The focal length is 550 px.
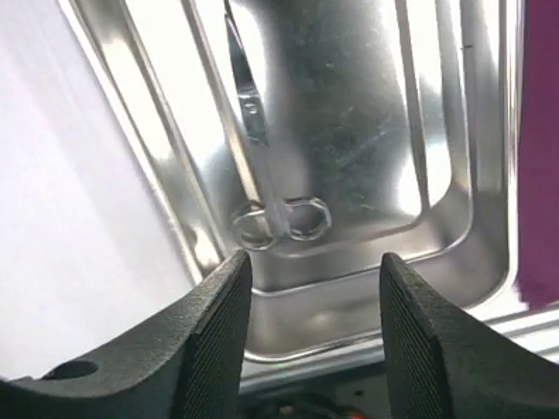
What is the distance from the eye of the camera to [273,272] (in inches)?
12.90

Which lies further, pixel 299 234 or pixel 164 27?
pixel 299 234

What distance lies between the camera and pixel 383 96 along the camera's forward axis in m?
0.266

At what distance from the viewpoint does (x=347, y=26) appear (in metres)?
0.245

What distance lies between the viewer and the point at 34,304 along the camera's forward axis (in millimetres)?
332

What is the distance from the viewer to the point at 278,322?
332mm

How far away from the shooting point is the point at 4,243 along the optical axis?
30.4 cm

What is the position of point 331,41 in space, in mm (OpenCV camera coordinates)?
(24, -77, 248)

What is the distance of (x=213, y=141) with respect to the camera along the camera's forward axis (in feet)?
0.902

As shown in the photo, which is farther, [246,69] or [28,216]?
[28,216]

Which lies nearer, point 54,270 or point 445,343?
point 445,343

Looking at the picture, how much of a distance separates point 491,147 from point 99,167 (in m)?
0.204

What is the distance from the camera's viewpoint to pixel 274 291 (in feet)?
1.104

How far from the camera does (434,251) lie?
328 mm

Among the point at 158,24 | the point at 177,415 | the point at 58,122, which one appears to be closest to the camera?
the point at 177,415

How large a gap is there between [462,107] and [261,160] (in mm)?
106

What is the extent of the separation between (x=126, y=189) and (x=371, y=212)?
13.2cm

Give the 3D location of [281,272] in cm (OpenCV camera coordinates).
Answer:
(0.2, 3.7, 32.8)

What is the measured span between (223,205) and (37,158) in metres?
0.094

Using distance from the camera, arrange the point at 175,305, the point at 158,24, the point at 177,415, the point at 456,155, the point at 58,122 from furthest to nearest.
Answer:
1. the point at 456,155
2. the point at 58,122
3. the point at 158,24
4. the point at 175,305
5. the point at 177,415

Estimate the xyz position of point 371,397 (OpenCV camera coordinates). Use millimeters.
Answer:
(68, 137, 404)

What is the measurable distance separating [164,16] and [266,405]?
0.268 meters
